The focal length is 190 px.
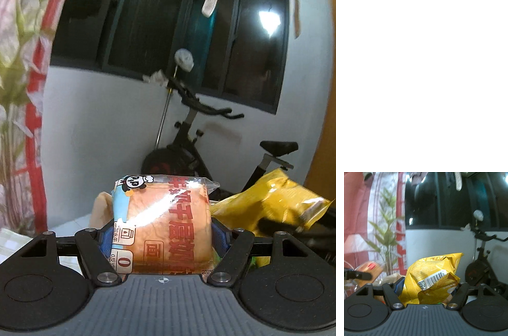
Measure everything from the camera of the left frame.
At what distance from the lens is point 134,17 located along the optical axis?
1191 millimetres

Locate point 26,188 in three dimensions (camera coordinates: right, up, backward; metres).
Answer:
(-0.482, -0.065, -0.530)

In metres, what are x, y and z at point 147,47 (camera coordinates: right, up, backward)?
(-0.169, 1.016, -1.393)

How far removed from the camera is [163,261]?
0.384 ft

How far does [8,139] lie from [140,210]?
1.687ft

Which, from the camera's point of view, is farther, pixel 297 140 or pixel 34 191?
pixel 297 140

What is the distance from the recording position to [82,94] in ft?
3.169

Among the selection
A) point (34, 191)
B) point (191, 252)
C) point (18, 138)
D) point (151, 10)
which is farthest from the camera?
point (151, 10)

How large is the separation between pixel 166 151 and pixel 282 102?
36.21 inches

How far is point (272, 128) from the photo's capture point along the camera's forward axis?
1.191 meters

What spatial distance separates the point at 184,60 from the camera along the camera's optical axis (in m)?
1.477

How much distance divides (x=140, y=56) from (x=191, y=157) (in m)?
0.920

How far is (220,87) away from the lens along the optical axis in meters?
1.488

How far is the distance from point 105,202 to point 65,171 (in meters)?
0.915

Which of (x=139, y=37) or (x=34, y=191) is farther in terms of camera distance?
(x=139, y=37)

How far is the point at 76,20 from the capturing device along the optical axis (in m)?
0.854

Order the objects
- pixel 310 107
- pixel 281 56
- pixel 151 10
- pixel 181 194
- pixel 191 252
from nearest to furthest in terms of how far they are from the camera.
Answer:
pixel 191 252 < pixel 181 194 < pixel 310 107 < pixel 281 56 < pixel 151 10

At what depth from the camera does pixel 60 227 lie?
1.109m

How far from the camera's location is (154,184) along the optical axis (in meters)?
0.152

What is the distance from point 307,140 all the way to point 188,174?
86.9 centimetres

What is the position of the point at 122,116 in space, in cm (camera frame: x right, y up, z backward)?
(-31.4, 35.8, -128.2)

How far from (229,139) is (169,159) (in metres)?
0.481

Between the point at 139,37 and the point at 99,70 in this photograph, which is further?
the point at 139,37
